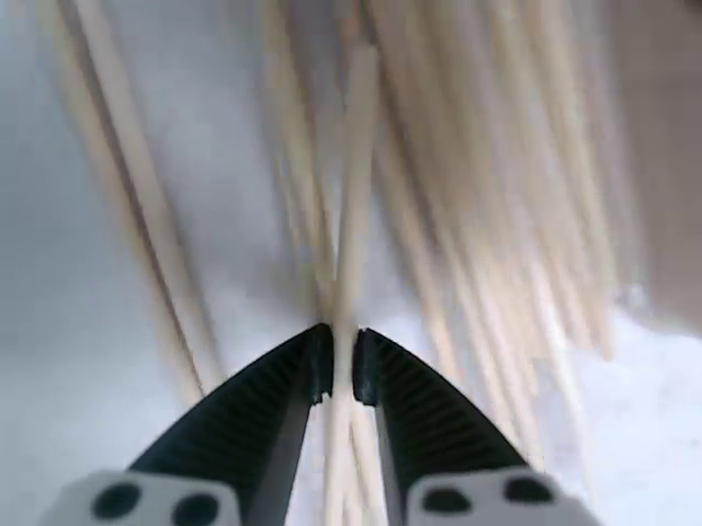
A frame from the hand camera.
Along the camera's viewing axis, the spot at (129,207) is 0.126 m out.
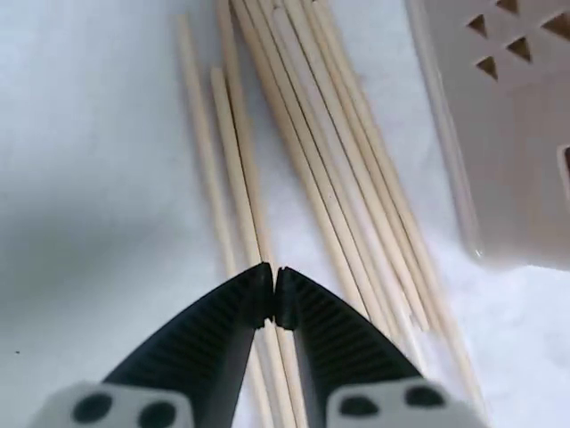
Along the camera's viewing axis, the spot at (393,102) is 0.179 m out.
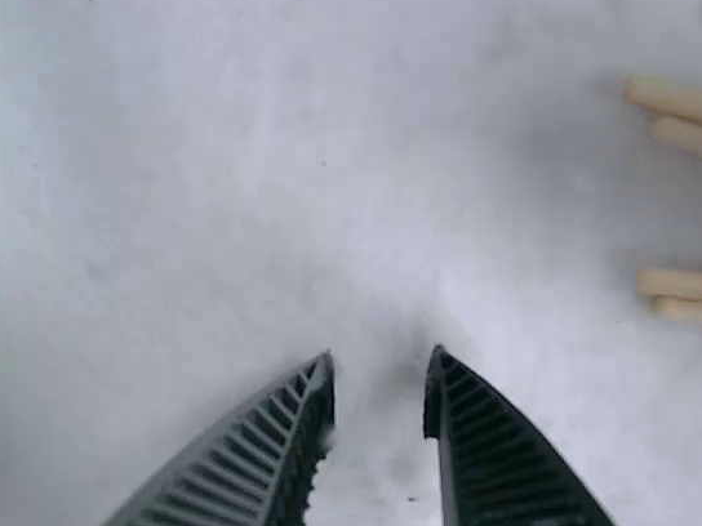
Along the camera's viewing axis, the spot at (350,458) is 0.143 m out.
